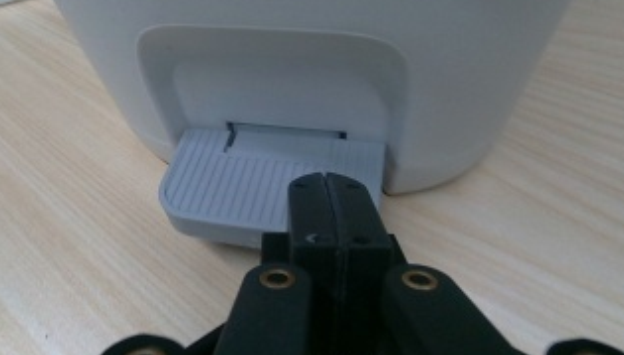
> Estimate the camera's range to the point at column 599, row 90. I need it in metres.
0.194 m
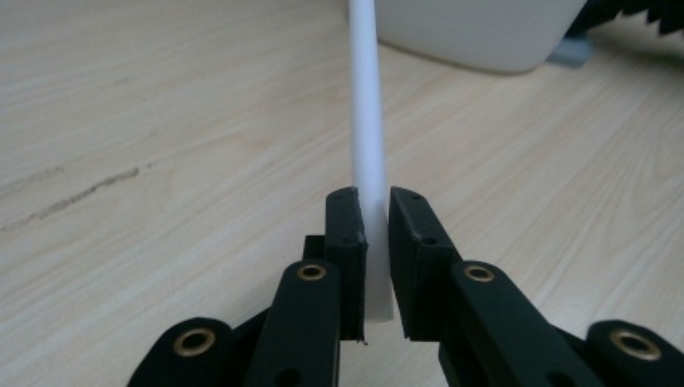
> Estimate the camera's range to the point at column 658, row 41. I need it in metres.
0.336 m
